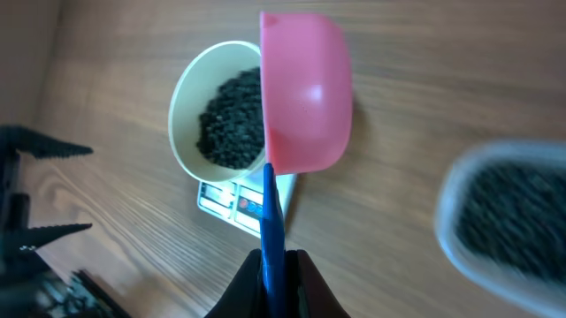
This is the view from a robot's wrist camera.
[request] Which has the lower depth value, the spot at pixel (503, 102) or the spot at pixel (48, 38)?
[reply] spot at pixel (503, 102)
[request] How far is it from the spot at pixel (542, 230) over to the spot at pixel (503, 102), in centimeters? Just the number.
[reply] 13.1
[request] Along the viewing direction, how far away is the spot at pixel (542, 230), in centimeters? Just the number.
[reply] 21.9
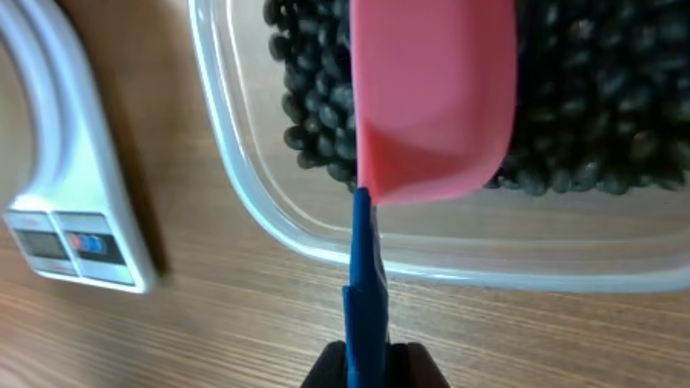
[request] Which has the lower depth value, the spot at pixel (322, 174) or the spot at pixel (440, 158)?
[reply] spot at pixel (440, 158)
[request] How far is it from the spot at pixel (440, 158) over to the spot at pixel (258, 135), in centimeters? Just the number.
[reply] 6.8
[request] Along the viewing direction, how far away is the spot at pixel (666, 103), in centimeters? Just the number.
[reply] 11.9
